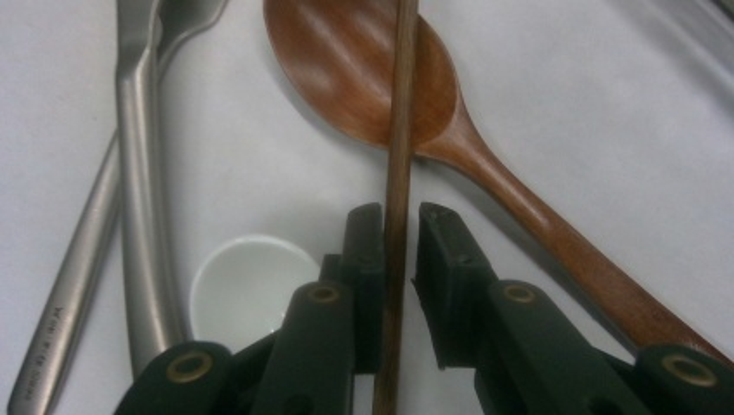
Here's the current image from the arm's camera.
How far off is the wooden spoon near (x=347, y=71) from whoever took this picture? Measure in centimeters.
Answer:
10.5 cm from the camera.
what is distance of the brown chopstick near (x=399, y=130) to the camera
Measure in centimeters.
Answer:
Roughly 10.7 cm.
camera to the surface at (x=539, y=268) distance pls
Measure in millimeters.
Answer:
Approximately 116 mm.
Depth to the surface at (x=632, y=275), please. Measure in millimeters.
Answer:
Depth: 116 mm.
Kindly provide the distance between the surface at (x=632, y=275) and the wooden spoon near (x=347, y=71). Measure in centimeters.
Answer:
The distance is about 10.7 cm.
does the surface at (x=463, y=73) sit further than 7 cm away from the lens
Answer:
yep
